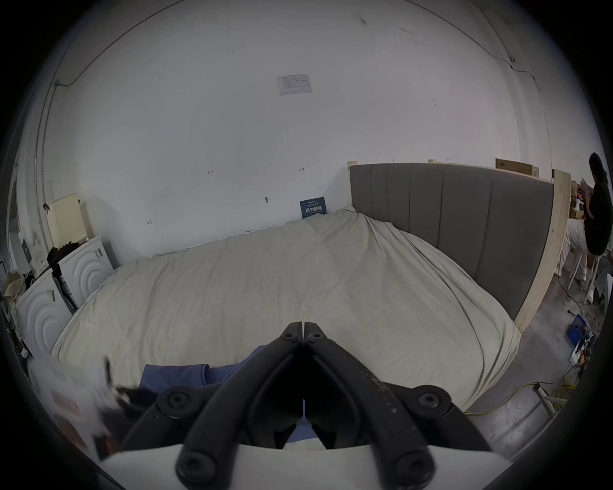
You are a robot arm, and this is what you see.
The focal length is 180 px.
Question: Which one is closer up, the spot at (208, 326) or the spot at (184, 191)?
Answer: The spot at (208, 326)

Question: Let me know whether the spot at (406, 133) is farther from the camera than 0.5 meters. Reply YES or NO.
Answer: YES

Question: Is the camera more than 0.8 meters away from the spot at (167, 255)? Reply YES or NO.
Answer: YES

Question: distance from camera to the spot at (207, 263) (metres)?
Answer: 0.790 meters

Question: I want to know how far the spot at (422, 250) is from the camera. Use metres.
Answer: 0.510 meters

Question: What distance is the spot at (336, 107) from the camera at (metres)?
Answer: 1.023 meters

